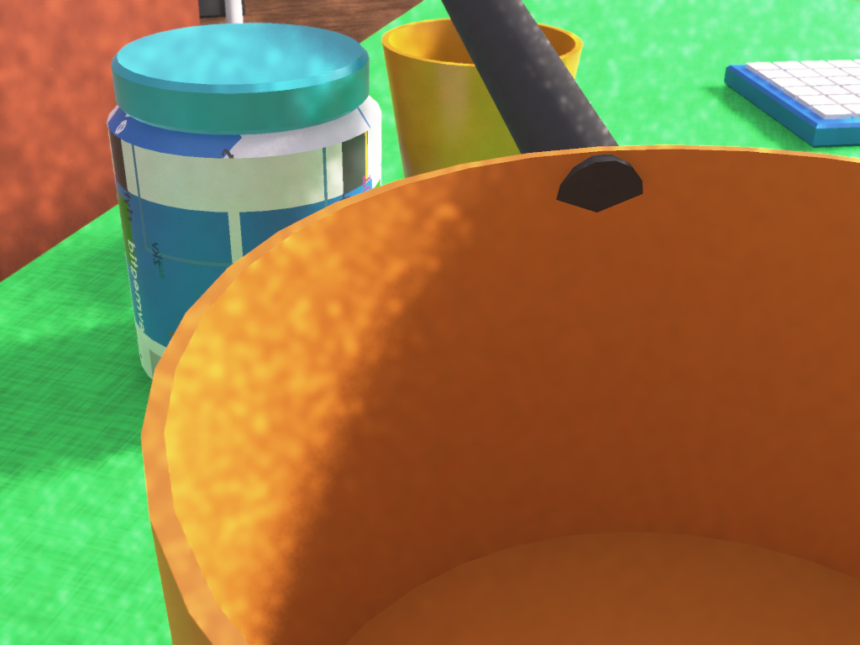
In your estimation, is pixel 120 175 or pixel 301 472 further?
pixel 120 175

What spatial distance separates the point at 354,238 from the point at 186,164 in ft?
0.357

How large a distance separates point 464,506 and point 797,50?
63.4 cm

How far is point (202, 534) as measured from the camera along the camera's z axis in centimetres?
17.0

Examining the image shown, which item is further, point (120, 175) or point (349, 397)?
point (120, 175)

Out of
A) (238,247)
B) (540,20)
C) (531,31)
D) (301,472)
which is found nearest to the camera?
(301,472)

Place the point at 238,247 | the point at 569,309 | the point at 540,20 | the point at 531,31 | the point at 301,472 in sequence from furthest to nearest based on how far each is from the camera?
the point at 540,20 → the point at 238,247 → the point at 531,31 → the point at 569,309 → the point at 301,472

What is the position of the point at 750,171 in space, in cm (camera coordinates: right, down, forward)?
(7.5, -3.5, 24.4)

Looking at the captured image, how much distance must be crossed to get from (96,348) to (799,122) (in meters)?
0.420

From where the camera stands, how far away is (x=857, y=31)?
84.6cm

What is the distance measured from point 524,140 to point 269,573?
0.404 feet

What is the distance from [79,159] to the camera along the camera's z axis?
3.250 feet

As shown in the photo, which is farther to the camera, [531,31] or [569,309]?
[531,31]

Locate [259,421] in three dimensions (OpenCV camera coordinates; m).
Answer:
(-0.032, 0.019, 0.198)

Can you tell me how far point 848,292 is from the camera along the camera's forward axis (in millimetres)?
249

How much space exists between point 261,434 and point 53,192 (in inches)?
32.83

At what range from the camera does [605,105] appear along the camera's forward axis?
0.660 m

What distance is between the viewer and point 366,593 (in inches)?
10.13

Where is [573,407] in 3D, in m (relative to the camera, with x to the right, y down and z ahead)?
(0.037, 0.022, 0.272)

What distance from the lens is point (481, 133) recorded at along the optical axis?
1.424ft

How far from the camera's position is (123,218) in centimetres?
33.6

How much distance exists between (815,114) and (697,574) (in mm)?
403

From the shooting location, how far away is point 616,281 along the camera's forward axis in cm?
25.7
